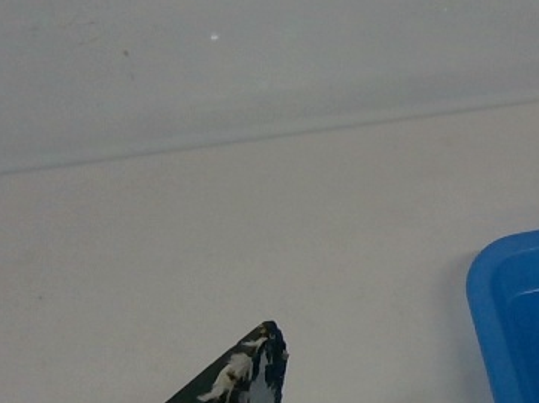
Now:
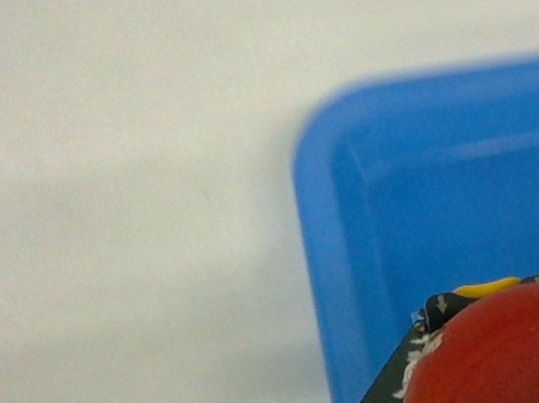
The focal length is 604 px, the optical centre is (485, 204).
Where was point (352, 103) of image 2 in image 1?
[502, 249]
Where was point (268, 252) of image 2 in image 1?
[447, 350]
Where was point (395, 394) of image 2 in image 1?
on the gripper
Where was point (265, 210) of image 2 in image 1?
[443, 323]
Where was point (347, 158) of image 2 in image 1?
[500, 285]
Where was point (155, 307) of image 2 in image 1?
[376, 387]
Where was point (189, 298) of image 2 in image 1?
[398, 381]
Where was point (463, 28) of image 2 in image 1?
out of view
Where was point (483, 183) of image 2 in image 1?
out of view
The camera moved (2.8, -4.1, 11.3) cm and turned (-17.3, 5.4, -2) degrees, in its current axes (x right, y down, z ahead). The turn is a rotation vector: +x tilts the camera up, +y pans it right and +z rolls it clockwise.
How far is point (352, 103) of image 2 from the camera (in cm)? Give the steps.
In image 1: (502, 249)
Lens distortion: small
Without the rotation = (502, 249) rotated by (17.3, -5.4, 2) degrees = (446, 63)
Shift in x = 446 - 352 = 94 px
Pixels from centre = 446 - 485 = -39 px
Depth = (focal length * move right - pixels from centre * move ahead) / shift = (604 * 2.8 - (-39) * 11.3) / 94 = (1691.2 - (-440.7)) / 94 = 2131.9 / 94 = 22.7 cm
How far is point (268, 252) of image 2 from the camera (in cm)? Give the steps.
In image 1: (447, 350)
Lens distortion: small
Without the rotation = (447, 350) rotated by (17.3, -5.4, 2) degrees = (389, 163)
Shift in x = 389 - 268 = 121 px
Pixels from centre = 389 - 485 = -96 px
Depth = (focal length * move right - pixels from centre * move ahead) / shift = (604 * 2.8 - (-96) * 11.3) / 121 = (1691.2 - (-1084.8)) / 121 = 2776 / 121 = 22.9 cm
